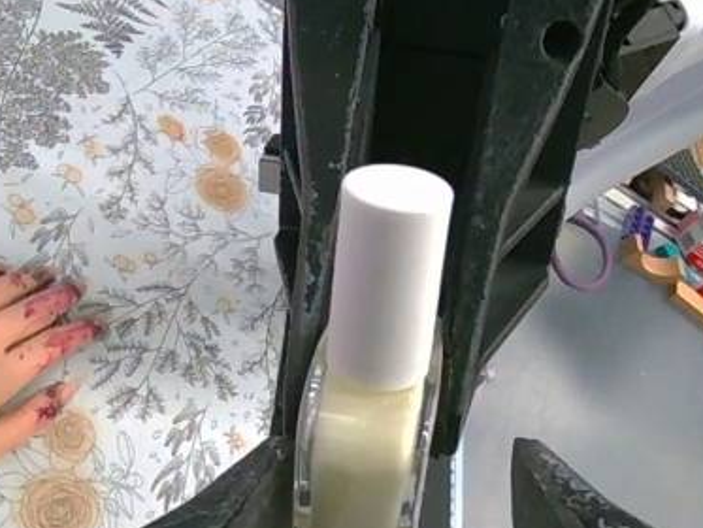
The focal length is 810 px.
Scanning this photo from top to bottom, which of the white cap near (396, 198) or the small bottle near (362, 438) do you reach last? Return JSON. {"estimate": "the small bottle"}
Scanning upward from the bottom edge of the image, which of the white cap near (396, 198) or the small bottle near (362, 438) do you hit first? Return JSON. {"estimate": "the small bottle"}
